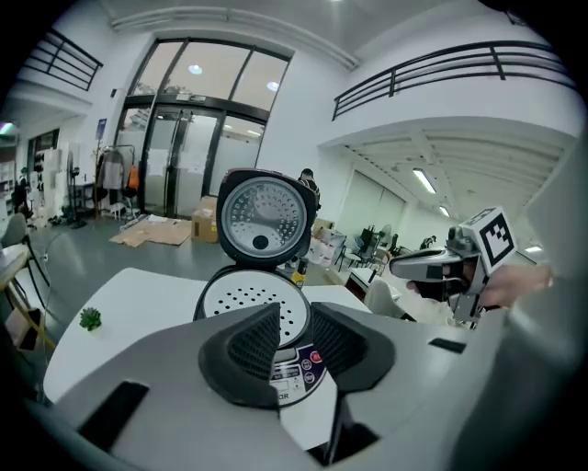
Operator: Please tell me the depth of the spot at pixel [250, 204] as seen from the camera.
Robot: 0.35 metres.
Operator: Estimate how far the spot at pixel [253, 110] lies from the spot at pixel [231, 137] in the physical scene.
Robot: Looks like 0.73 metres.
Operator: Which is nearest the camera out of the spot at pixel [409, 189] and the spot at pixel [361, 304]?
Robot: That's the spot at pixel [361, 304].
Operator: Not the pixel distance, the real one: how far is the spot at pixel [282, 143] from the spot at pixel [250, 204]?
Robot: Approximately 2.87 metres.
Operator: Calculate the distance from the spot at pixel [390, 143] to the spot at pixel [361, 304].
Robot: Approximately 2.80 metres.
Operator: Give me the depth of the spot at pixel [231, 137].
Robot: I'd estimate 2.41 metres.
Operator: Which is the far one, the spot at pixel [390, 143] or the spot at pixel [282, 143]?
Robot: The spot at pixel [282, 143] is the more distant one.
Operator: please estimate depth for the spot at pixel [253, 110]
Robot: 2.28 metres from the camera.
